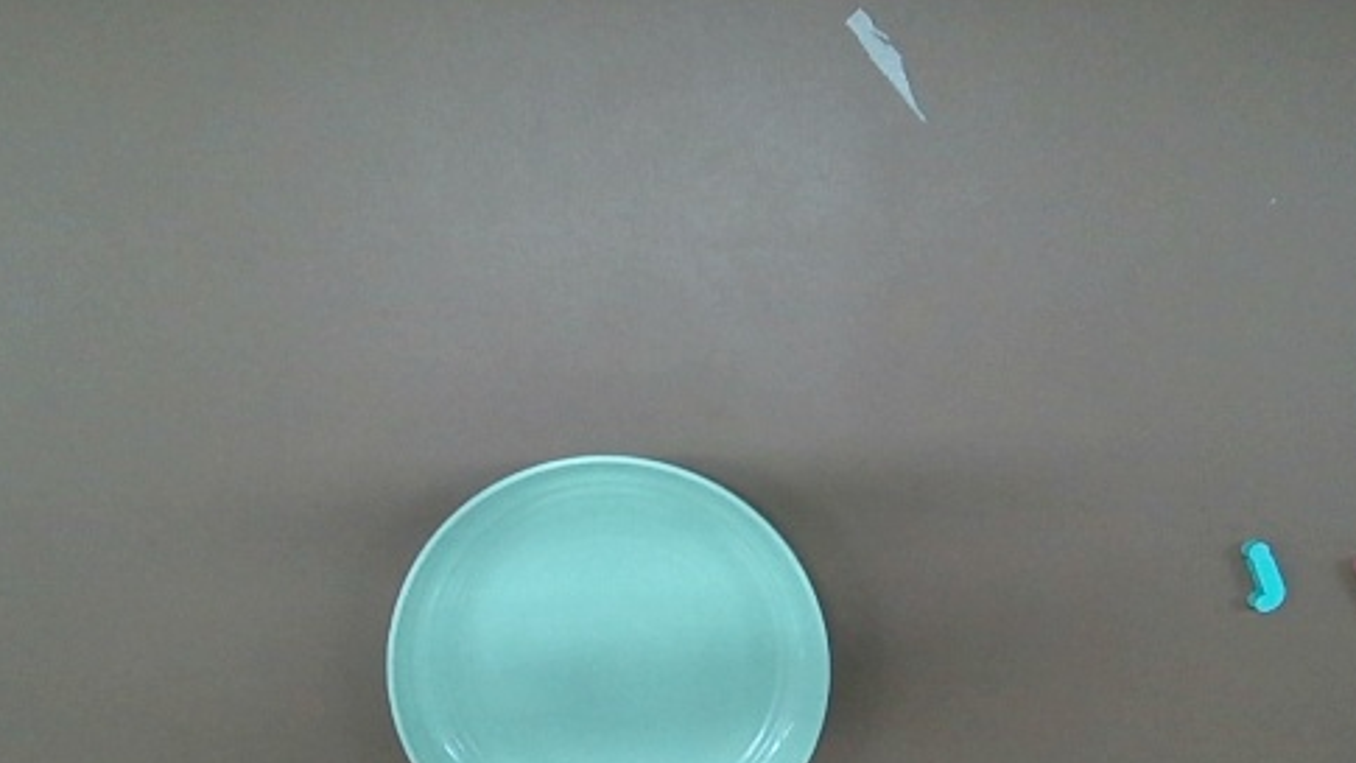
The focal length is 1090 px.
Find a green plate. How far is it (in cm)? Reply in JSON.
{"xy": [610, 658], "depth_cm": 50.5}
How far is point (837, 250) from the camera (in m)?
0.478
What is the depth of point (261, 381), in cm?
48.8
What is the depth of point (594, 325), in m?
0.484
